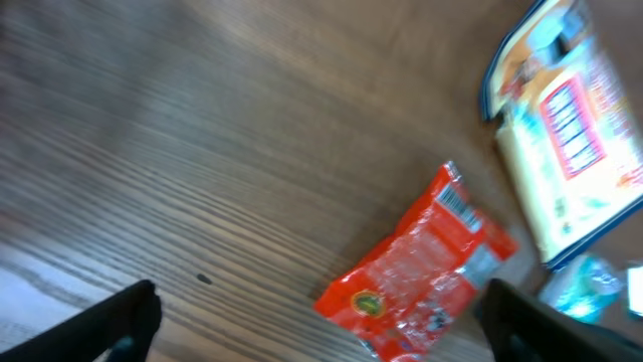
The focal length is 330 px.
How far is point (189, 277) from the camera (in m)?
0.269
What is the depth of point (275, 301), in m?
0.283
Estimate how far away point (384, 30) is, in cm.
27.9
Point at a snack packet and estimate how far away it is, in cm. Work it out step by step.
Pixel: (398, 298)
Edges: (360, 337), (479, 211)
Size in pixels = √((479 - 360)² + (337 - 211)²) = 173 px
True size ≈ 15.0 cm
Depth = focal length × true size / size in pixels = 330 × 15.0 / 173 = 28.6 cm
